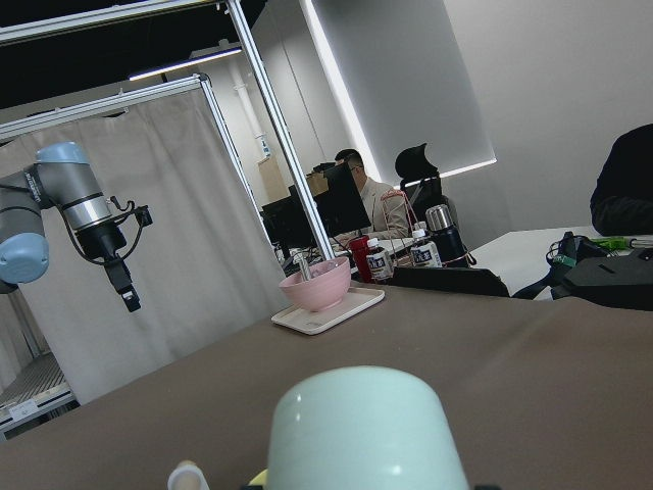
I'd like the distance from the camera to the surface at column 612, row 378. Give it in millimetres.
Around 503 millimetres
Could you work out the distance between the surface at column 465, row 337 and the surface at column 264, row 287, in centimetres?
Around 132.0 centimetres
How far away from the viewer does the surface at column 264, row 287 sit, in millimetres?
Around 1972 millimetres
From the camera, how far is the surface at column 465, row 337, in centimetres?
Around 74.3 centimetres
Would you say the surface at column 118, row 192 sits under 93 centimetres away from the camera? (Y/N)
N
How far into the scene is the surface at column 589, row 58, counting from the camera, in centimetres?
Around 245.8 centimetres
